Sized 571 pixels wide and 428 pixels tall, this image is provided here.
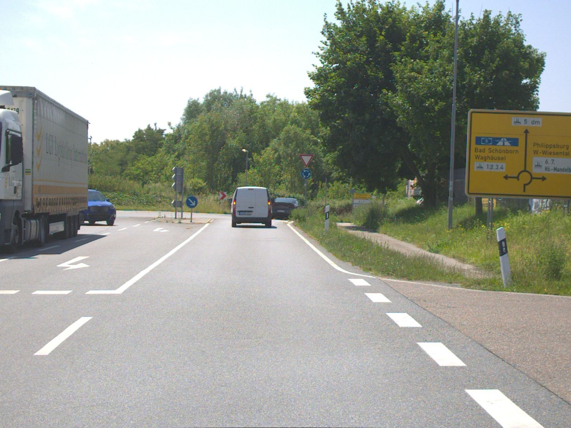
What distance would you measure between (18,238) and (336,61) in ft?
111

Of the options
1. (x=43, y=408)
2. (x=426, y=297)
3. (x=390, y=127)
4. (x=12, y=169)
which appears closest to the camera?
(x=43, y=408)

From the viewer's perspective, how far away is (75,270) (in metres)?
22.3

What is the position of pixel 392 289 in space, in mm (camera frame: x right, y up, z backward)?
(1620, -1139, -18544)

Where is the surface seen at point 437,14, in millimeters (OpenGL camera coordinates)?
(6965, 9074, -55979)

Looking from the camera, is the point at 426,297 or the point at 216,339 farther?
the point at 426,297

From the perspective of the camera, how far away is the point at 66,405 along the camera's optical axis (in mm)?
8536

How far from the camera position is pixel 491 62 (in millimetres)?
44349

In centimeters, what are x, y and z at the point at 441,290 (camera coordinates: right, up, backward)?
(238, -115, -1867)

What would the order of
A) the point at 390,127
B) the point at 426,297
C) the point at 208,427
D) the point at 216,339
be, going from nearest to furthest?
the point at 208,427
the point at 216,339
the point at 426,297
the point at 390,127

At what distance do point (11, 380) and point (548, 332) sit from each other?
19.4 ft

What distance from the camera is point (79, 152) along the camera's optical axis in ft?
122

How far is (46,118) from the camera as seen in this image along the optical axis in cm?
3049

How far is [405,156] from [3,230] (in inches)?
1535

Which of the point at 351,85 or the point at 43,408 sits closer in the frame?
the point at 43,408

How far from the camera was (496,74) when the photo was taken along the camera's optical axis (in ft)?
141

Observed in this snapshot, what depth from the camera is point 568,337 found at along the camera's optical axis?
1253cm

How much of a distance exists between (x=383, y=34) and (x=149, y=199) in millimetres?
25137

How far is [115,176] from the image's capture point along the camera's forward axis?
78.1 meters

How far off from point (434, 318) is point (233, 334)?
2950 millimetres

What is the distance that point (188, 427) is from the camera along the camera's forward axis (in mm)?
7798

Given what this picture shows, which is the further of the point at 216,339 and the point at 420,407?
the point at 216,339

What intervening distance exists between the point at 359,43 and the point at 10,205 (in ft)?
106
